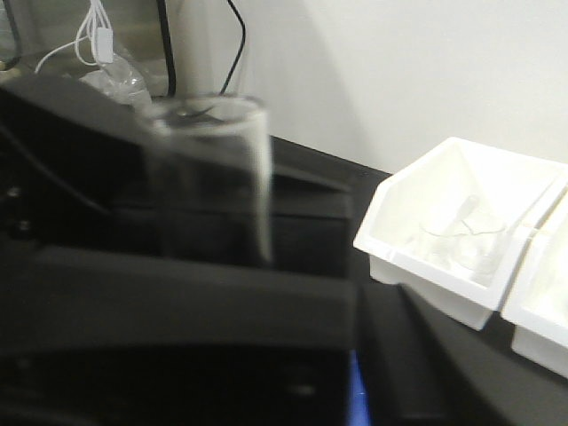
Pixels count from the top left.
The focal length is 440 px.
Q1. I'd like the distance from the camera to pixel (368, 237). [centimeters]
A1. 48.7 centimeters

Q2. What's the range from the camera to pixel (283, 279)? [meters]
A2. 0.063 meters

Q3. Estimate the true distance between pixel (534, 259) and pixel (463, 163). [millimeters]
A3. 233 millimeters

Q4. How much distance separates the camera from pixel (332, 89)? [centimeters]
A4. 79.7 centimeters

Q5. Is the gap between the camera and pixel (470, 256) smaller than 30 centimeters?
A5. Nope

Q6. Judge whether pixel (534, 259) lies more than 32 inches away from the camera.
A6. Nope

